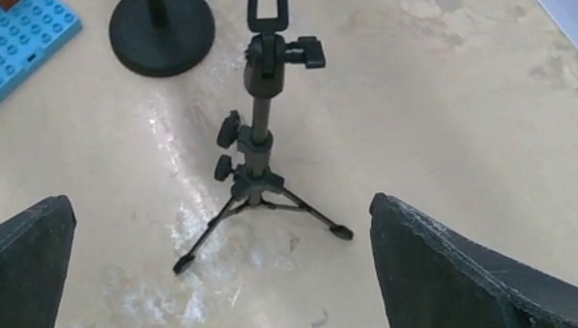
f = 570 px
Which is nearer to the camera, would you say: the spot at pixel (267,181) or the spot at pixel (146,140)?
the spot at pixel (267,181)
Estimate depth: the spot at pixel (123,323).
approx. 49.1 centimeters
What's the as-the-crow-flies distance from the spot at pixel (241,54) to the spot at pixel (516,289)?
approx. 51.7 centimeters
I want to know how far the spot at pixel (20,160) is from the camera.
approx. 53.0 centimeters
